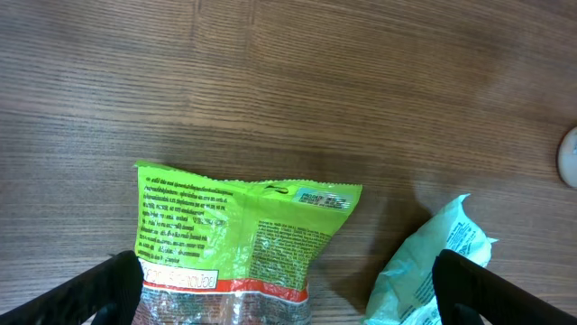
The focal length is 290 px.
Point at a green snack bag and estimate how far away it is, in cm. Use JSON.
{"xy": [233, 235], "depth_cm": 17.9}
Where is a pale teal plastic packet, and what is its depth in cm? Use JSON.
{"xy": [403, 301], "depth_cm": 21.4}
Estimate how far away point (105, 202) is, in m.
0.19
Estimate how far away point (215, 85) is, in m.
0.20
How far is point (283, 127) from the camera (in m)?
0.21
